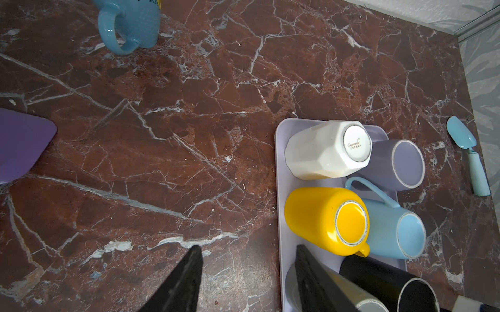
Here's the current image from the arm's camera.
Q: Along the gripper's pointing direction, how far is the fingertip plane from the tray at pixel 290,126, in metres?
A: 0.247
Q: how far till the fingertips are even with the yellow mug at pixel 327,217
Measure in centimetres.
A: 9.7
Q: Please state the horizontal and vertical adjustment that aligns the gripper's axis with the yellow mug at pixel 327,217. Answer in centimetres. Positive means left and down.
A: (-9.7, 7.1)
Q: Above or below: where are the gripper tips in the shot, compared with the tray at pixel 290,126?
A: Below.
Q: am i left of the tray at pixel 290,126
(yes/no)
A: Yes.
